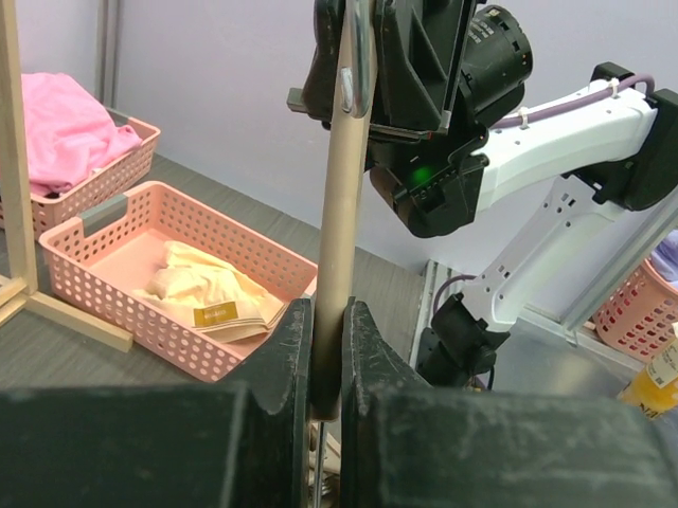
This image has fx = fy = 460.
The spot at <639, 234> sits 30.4 inches from the camera.
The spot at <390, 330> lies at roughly 28.4 inches from the camera.
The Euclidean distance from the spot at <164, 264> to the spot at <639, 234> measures 29.8 inches.
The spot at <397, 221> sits 35.3 inches from the camera.
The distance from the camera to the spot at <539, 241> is 19.8 inches.
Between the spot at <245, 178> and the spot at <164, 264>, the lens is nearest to the spot at <164, 264>.
